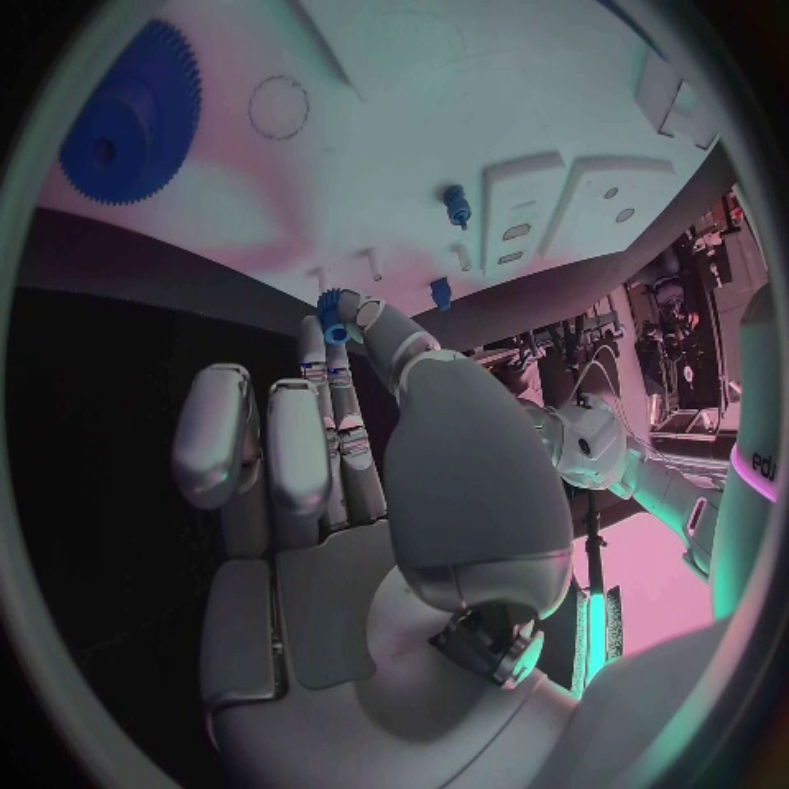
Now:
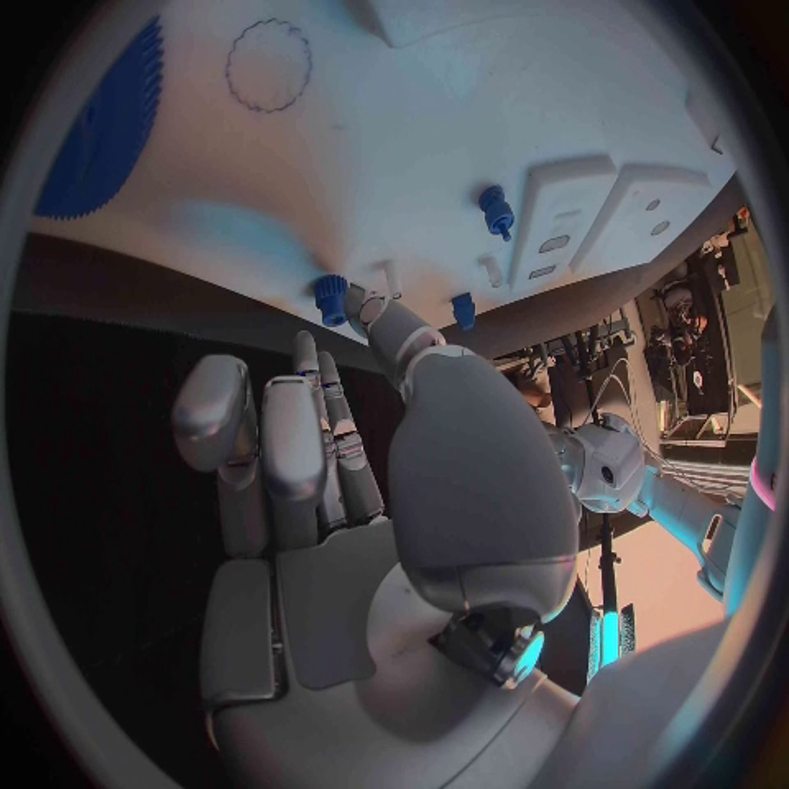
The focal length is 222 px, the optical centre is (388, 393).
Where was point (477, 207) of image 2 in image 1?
[442, 203]
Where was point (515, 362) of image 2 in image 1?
[506, 352]
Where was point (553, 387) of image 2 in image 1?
[542, 378]
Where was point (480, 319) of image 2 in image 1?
[459, 303]
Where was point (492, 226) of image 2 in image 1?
[452, 217]
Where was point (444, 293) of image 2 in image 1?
[423, 278]
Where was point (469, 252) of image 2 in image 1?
[440, 240]
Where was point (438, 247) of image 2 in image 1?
[412, 237]
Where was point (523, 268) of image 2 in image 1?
[491, 254]
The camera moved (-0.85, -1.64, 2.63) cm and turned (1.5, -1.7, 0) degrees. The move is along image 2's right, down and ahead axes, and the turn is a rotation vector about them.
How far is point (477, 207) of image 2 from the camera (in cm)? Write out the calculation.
Match in image 1: (442, 203)
Lens distortion: too large to triangulate
Depth ≈ 9.6 cm
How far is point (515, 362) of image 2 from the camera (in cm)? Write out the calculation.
Match in image 1: (506, 352)
Lens distortion: too large to triangulate
Depth ≈ 139.8 cm
